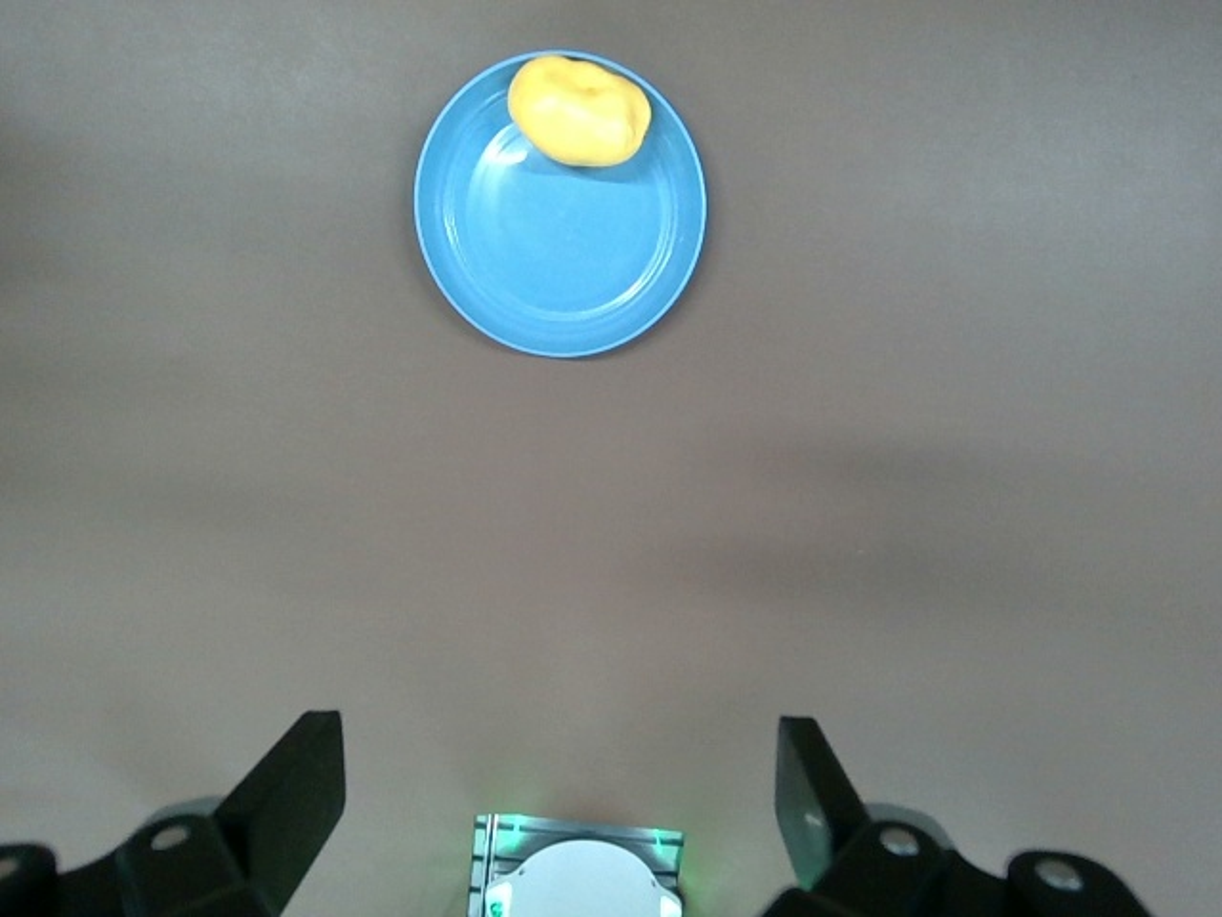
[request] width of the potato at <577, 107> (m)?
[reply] Maybe 0.089 m.
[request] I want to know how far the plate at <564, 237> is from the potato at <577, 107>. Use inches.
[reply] ~3.7 in
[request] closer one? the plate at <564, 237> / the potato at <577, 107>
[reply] The potato is nearer.
